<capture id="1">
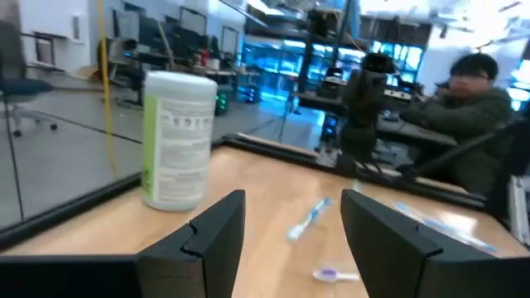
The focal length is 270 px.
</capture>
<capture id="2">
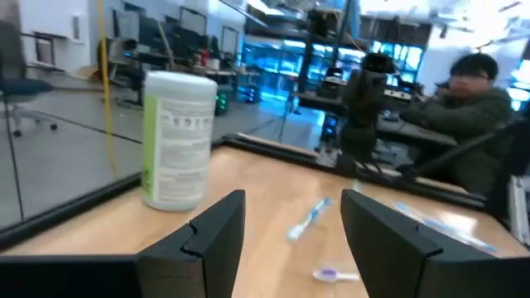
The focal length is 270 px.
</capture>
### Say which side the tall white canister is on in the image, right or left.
Left

